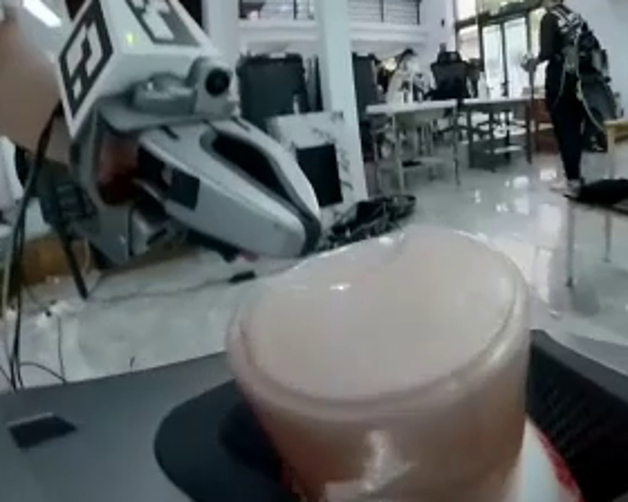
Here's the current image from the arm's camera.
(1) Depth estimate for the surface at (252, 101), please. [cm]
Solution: About 261.2 cm.
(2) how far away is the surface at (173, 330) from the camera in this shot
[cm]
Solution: About 167.7 cm.
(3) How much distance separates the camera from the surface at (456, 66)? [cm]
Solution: About 348.2 cm.
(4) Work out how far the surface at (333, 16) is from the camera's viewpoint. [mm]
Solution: About 2228 mm.
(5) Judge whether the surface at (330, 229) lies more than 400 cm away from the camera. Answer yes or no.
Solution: No.
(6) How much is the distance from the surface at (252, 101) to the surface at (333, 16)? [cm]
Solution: About 91.9 cm.
